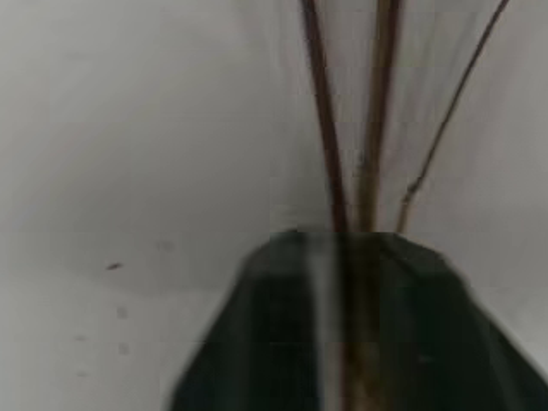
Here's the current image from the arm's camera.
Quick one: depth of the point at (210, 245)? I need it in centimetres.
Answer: Estimated at 10.1 centimetres.
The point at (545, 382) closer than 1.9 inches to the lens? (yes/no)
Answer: No
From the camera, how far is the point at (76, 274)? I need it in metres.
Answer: About 0.098 metres from the camera.
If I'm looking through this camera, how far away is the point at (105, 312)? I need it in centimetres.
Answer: Somewhere near 10.0 centimetres.
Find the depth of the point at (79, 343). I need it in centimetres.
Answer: It's roughly 10.0 centimetres from the lens.
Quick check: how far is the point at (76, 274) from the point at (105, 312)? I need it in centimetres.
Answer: They're about 0.7 centimetres apart.
